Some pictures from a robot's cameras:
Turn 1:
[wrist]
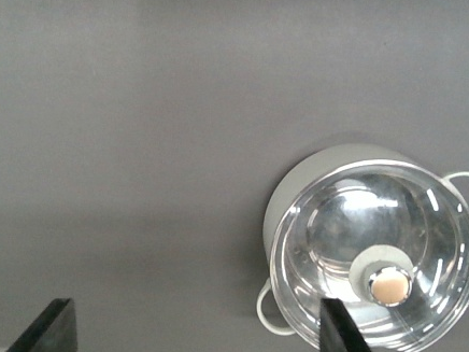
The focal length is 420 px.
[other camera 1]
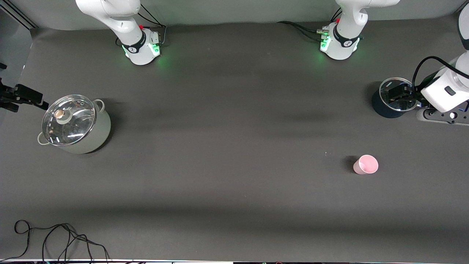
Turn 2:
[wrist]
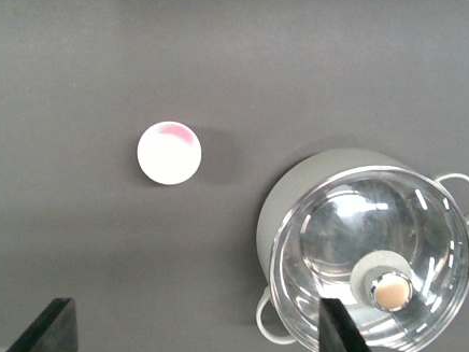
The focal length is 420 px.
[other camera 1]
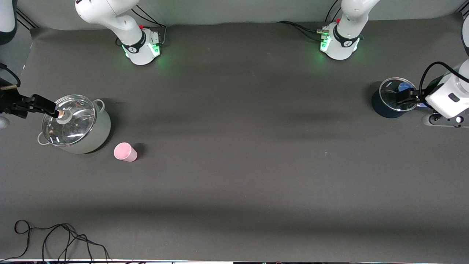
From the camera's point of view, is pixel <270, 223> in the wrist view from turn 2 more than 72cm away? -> no
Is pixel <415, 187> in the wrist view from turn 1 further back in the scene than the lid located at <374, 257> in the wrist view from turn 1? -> yes
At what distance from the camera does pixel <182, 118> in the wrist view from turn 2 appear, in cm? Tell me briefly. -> About 57.6cm from the camera.
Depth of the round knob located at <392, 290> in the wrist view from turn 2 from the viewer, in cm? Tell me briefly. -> The depth is 43.5cm.
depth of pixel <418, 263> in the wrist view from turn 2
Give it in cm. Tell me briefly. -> Maybe 58.0cm.
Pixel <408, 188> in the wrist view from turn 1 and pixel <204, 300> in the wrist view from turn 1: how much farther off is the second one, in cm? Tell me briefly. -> 8.8cm behind.
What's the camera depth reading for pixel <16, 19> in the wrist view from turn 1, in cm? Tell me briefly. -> Estimated at 56.9cm.
